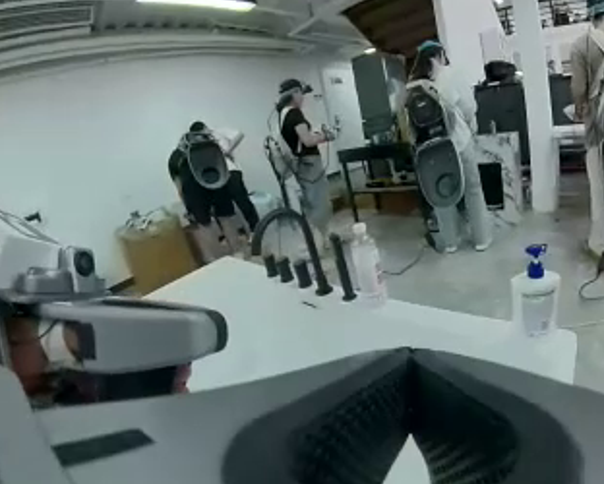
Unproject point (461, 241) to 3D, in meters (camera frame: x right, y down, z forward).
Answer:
(1.293, 0.011, 2.166)

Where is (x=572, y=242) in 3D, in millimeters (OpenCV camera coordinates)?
(1882, 54, 1491)

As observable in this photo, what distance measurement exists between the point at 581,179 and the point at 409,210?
198.7cm

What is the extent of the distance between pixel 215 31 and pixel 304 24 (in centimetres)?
116.0

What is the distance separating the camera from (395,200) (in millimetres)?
3473

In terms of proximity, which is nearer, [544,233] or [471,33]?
[544,233]

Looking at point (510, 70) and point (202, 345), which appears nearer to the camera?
point (202, 345)

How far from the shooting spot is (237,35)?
3.52 meters

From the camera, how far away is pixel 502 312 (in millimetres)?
1299

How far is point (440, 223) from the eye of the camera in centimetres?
205.5

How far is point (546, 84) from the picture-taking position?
1666mm

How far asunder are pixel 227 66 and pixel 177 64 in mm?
725

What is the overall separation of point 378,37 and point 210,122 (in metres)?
2.69

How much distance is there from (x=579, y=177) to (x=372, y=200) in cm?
259.7

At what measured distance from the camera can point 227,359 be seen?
809mm

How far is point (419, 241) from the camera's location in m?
2.48

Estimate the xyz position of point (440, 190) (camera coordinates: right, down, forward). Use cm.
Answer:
(87.0, -32.9, 171.2)

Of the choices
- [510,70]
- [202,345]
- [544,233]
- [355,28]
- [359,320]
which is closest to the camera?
[202,345]

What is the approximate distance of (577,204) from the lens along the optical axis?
6.235 ft

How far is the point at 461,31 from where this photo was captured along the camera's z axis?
2.56m

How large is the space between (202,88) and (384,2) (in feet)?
8.77

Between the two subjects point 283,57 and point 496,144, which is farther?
point 283,57

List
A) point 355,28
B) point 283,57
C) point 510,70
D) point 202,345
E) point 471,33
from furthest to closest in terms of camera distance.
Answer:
point 283,57 → point 355,28 → point 471,33 → point 510,70 → point 202,345
